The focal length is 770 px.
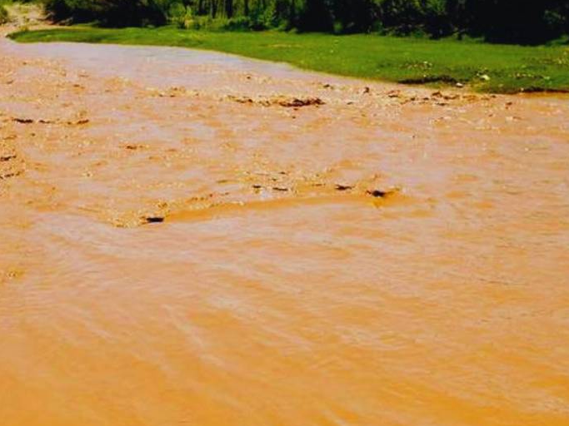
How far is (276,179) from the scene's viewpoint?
13484 mm

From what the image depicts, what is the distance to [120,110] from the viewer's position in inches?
826

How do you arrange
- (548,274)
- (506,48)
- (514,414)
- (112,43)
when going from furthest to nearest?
(112,43), (506,48), (548,274), (514,414)

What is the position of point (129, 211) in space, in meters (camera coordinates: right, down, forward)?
(-2.34, -0.02, 11.47)

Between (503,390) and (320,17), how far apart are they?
5037cm

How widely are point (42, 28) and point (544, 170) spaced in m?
52.6

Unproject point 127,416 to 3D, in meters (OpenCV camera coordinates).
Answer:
(-1.23, 1.60, 6.02)

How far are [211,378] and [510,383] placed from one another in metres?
2.53

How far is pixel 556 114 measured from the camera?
2030 centimetres

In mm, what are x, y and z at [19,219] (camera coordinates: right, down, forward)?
(-3850, 94, 10911)

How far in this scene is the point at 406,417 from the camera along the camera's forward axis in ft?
20.2

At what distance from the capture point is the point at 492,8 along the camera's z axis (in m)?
45.3

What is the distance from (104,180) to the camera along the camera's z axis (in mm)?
13270

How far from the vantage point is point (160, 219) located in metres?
11.1

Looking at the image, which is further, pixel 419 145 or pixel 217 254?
pixel 419 145

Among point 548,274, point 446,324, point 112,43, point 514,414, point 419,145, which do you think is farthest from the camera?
point 112,43

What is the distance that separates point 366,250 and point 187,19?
5636 centimetres

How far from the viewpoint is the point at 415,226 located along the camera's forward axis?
1103 centimetres

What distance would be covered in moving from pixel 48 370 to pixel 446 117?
49.4 feet

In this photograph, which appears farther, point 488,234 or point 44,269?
point 488,234

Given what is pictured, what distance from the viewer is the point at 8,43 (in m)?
46.6

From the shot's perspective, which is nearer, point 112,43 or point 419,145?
point 419,145

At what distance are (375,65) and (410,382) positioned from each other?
79.1 ft
